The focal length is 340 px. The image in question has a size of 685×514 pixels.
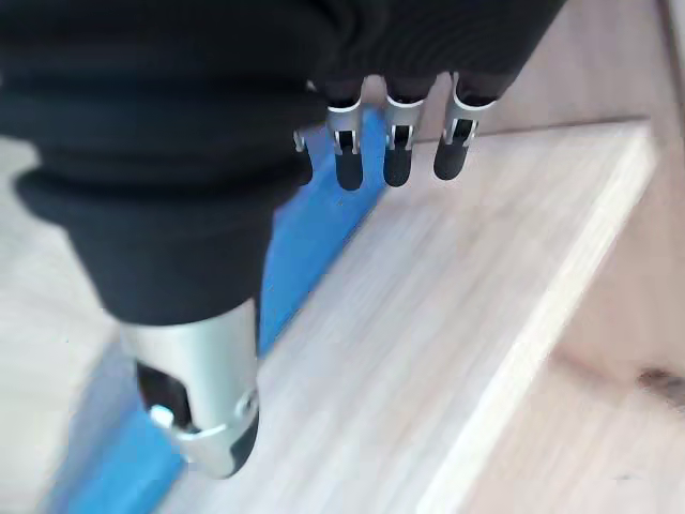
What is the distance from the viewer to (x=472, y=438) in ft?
0.464

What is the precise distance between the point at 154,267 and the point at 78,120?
0.022 meters

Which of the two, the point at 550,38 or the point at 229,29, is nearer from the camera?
the point at 229,29

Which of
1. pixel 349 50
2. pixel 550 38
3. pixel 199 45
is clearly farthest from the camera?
pixel 550 38

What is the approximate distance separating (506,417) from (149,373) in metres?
0.148

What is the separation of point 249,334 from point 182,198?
0.033 m

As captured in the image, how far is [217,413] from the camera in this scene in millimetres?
74

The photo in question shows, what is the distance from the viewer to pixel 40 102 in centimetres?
4.0

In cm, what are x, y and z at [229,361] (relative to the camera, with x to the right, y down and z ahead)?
(-2.0, 1.8, 6.9)

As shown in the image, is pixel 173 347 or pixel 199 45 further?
pixel 173 347

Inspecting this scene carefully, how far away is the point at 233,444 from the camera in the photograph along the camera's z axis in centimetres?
8.1

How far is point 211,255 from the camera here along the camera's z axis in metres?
0.056

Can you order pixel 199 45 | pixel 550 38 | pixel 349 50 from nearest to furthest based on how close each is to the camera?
pixel 199 45
pixel 349 50
pixel 550 38

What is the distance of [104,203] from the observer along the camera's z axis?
0.047 meters

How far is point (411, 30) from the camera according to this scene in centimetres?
6.0

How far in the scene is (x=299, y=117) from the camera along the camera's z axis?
0.055 metres

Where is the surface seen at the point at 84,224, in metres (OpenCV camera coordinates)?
(-0.035, -0.007, 0.049)

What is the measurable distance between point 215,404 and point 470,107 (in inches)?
5.07

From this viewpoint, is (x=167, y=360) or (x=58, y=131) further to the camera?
(x=167, y=360)

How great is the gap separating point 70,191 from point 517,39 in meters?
0.086

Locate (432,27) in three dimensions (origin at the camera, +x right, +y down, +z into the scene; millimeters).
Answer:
(19, -44, 60)

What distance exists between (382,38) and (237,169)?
0.119ft

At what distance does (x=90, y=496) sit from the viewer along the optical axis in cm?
19.2
